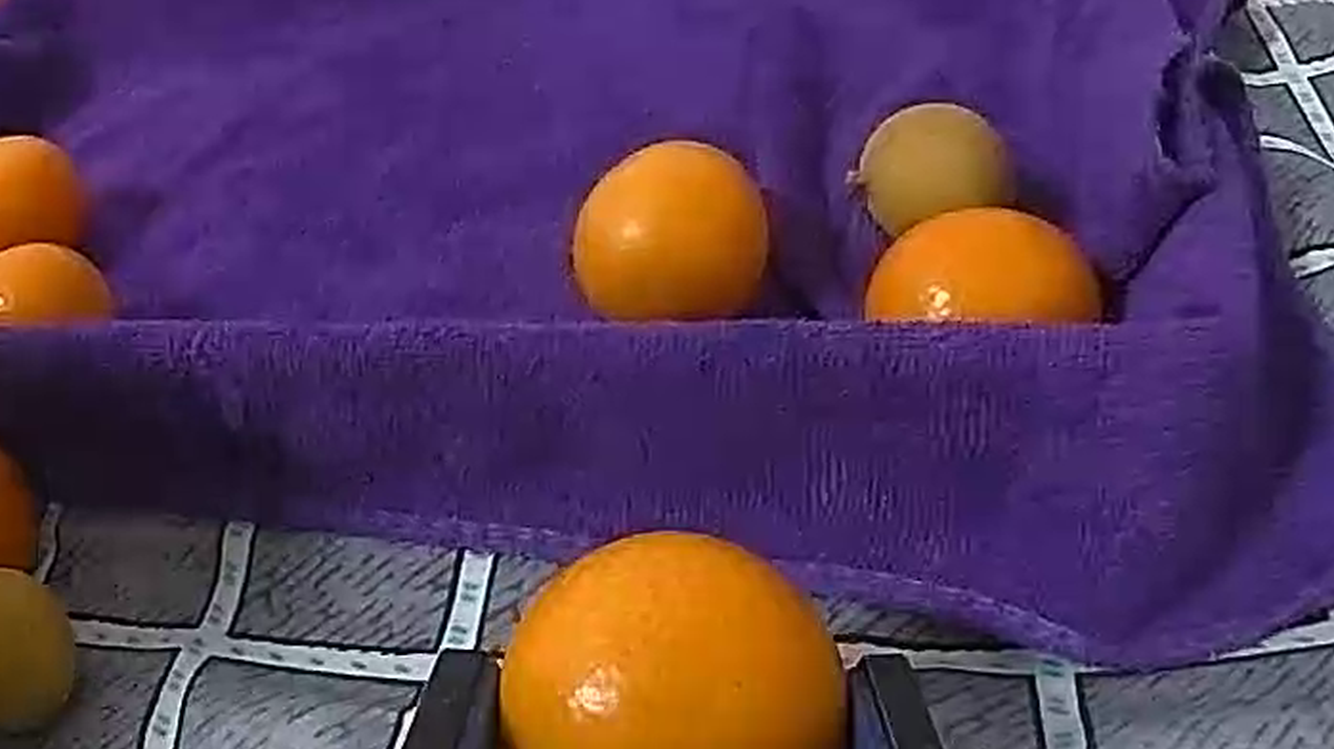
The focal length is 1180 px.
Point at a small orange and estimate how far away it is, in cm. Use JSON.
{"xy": [973, 264], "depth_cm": 16.5}
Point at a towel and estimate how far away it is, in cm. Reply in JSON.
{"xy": [337, 125], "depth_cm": 28.1}
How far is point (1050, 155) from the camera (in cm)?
19.4
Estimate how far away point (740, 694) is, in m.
0.104
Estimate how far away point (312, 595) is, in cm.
17.8
